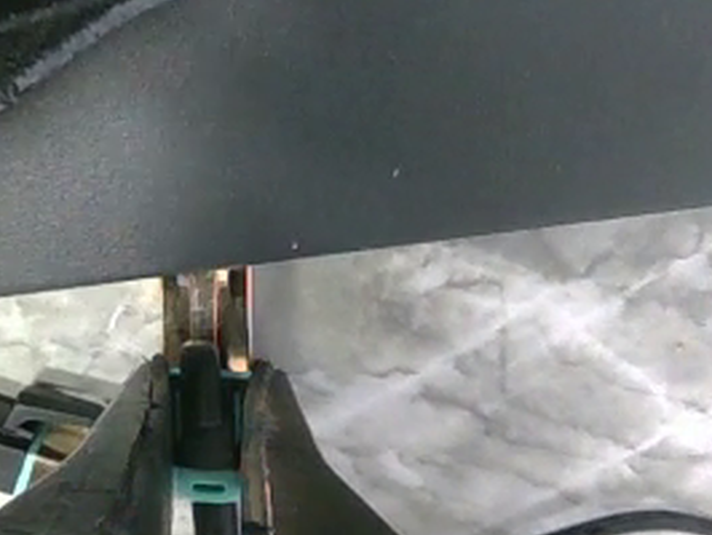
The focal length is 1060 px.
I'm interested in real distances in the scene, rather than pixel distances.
1. How distant is pixel [611, 514] from pixel [57, 121]? Tell me briefly.
About 0.102 meters, straight-line.
2. What distance is there between pixel [111, 442] and pixel [258, 196]? Tell me briefly.
Looks like 0.031 meters.
3. Pixel [111, 442] is less than 0.048 meters from camera, true?
nope
4. I want the one farther from the camera, pixel [606, 25] or pixel [638, 274]. Tell me briefly.
Farther: pixel [638, 274]
5. Judging from the image, how far is pixel [507, 124] from pixel [606, 25]? Tell me briefly.
Roughly 0.014 meters in a straight line.
6. Quick one: depth of pixel [57, 121]? Answer in a sentence.
The camera is 0.112 meters from pixel [57, 121].
7. between pixel [507, 124] and pixel [611, 514] which is further from camera
Answer in a sentence.
Pixel [611, 514] sits farther back.
